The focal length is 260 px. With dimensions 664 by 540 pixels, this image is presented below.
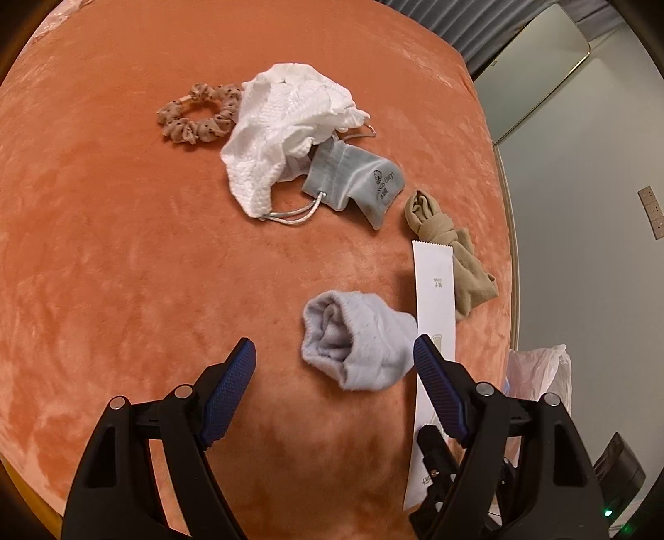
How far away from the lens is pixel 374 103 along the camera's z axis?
269mm

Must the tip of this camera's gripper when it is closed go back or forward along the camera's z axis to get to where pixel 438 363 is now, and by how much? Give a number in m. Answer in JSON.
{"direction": "back", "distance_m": 0.041}

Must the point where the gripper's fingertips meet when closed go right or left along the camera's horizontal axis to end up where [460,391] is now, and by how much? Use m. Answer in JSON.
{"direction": "right", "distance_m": 0.044}

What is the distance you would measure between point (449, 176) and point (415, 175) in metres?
0.06

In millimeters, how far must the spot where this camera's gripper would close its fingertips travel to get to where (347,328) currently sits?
11

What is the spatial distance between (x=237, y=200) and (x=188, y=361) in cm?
10.9

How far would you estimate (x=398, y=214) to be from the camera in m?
0.22

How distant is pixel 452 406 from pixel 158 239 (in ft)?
0.58

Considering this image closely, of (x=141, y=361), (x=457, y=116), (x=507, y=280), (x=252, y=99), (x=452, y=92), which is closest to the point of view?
(x=141, y=361)

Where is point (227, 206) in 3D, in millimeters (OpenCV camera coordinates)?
(-72, -43, 160)

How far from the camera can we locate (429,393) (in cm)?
9.1

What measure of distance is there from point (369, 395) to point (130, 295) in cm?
16.8

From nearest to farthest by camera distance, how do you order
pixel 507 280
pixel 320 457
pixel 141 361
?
pixel 141 361 < pixel 320 457 < pixel 507 280

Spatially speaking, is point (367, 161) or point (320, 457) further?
point (367, 161)

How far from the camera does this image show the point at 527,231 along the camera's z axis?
3.523 ft

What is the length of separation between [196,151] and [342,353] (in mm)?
177

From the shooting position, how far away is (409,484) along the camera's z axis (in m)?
0.14

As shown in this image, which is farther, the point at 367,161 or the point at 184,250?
the point at 367,161

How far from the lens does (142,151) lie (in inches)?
5.64

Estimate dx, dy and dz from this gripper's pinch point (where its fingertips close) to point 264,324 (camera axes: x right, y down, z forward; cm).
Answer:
(-4.1, -0.2, 1.7)

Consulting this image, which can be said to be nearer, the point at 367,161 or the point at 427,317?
the point at 427,317

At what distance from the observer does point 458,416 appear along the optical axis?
2.56 inches

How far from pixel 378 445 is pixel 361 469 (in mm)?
22

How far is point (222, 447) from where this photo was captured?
11.3 centimetres

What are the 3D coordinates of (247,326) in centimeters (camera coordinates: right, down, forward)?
(-5.1, 3.3, 14.3)

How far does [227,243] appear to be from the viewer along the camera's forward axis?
15.3cm

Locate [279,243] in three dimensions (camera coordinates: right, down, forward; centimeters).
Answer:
(-3.5, -1.8, 16.8)
